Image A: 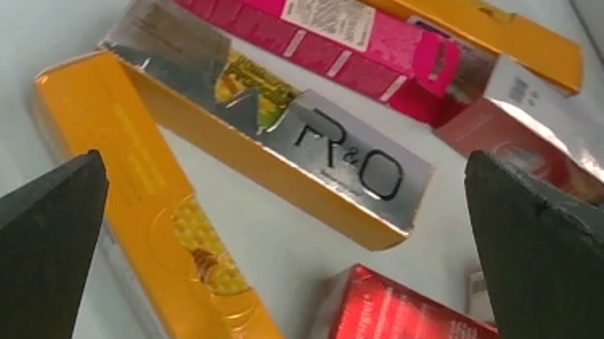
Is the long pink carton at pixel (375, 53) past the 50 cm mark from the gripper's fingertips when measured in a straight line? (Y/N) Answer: N.
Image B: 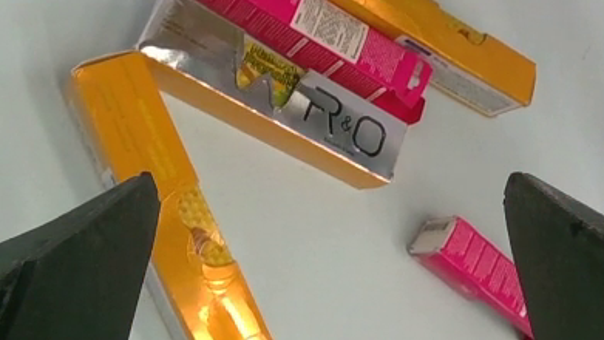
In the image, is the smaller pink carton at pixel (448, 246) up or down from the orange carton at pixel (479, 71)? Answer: down
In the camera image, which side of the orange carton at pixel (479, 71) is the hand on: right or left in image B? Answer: left
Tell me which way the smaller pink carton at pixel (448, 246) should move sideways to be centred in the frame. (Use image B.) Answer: left
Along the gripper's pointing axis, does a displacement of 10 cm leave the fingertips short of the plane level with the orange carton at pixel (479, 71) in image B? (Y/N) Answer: Y.
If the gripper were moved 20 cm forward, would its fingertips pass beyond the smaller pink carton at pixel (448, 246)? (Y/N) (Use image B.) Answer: Y.
